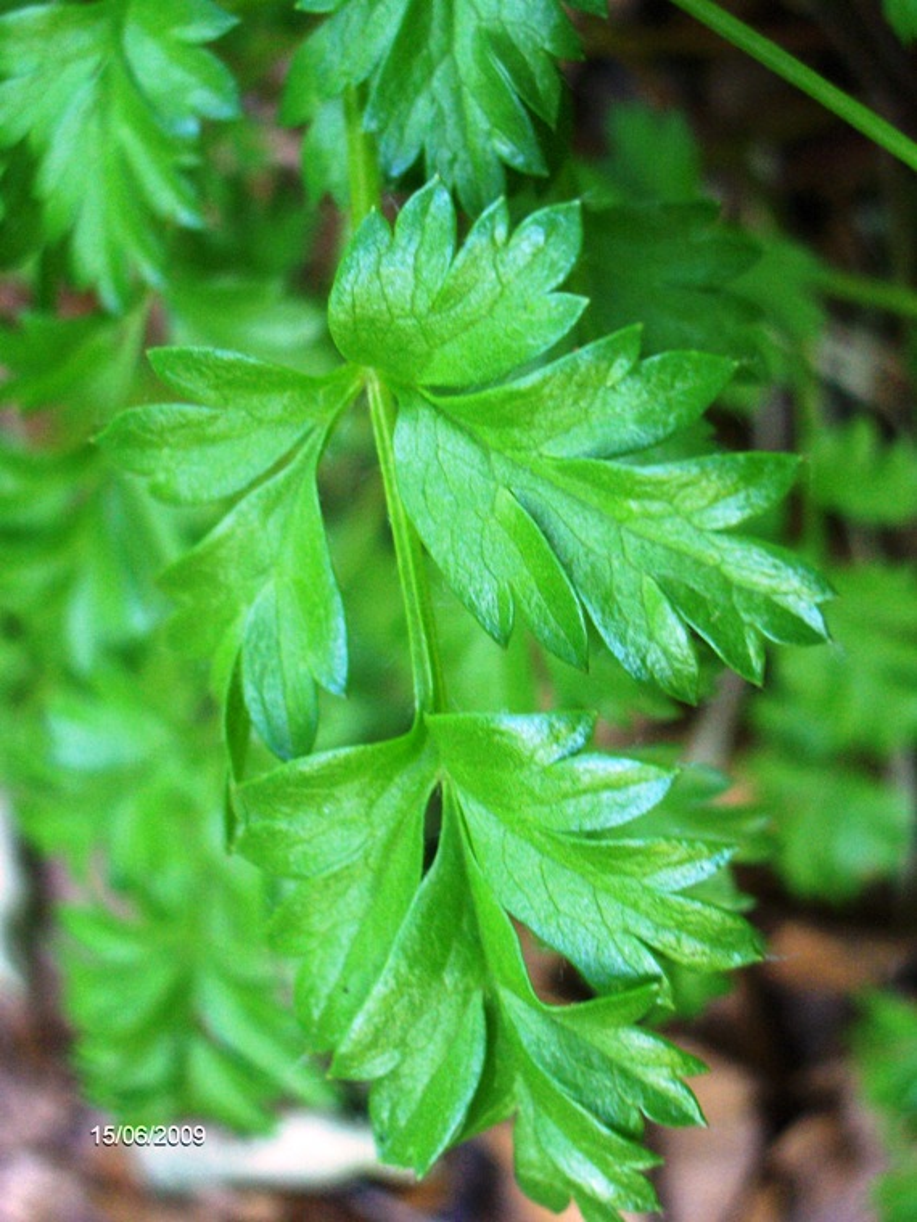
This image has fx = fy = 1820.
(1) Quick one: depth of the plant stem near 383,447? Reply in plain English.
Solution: From the lens, the plant stem near 383,447 is about 158 mm away.
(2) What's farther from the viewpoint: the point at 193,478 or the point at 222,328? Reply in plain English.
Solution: Between the point at 193,478 and the point at 222,328, the more distant from the lens is the point at 222,328.
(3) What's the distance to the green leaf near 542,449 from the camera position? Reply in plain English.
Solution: From the viewpoint of this photo, the green leaf near 542,449 is 151 mm away.
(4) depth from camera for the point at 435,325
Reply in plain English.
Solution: The point at 435,325 sits 152 mm from the camera.
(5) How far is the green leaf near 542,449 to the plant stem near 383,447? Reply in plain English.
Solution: In the real scene, the green leaf near 542,449 and the plant stem near 383,447 are separated by 15 mm, point to point.
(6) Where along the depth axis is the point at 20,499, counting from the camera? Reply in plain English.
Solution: The image puts the point at 20,499 at a depth of 214 mm.
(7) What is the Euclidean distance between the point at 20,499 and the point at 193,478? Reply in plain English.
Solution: The straight-line distance between the point at 20,499 and the point at 193,478 is 60 mm.
